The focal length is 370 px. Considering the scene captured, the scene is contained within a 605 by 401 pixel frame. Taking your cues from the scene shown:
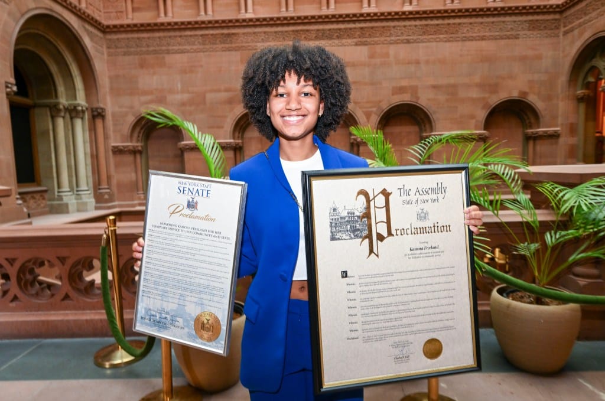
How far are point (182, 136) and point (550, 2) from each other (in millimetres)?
11571

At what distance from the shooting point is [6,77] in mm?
7461

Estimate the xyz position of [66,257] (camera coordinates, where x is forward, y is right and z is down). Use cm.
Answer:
(359, -230, 56)

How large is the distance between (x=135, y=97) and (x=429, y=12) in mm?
9097

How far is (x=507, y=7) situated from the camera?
10.7 m

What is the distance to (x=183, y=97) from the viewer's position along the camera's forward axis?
11195mm

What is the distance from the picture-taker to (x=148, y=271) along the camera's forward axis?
1900 mm

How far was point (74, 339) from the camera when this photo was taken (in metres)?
3.48

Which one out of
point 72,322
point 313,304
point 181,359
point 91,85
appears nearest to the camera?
point 313,304

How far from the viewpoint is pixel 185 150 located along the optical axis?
11.3 metres

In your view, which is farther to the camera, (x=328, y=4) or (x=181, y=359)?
(x=328, y=4)

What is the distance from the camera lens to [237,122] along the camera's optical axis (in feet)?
37.3

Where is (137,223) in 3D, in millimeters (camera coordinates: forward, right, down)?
(3875, -1734, 242)

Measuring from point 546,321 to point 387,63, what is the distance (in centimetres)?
977

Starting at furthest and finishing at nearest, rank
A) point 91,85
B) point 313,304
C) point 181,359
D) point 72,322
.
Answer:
point 91,85
point 72,322
point 181,359
point 313,304

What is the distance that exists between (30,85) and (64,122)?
3.95 ft

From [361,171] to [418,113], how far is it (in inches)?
425

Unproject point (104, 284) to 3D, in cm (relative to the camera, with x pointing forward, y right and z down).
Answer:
(247, -132, 56)

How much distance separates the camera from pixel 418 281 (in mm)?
1466

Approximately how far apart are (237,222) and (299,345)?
592mm

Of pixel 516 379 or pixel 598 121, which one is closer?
pixel 516 379

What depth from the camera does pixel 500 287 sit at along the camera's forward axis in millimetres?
2961
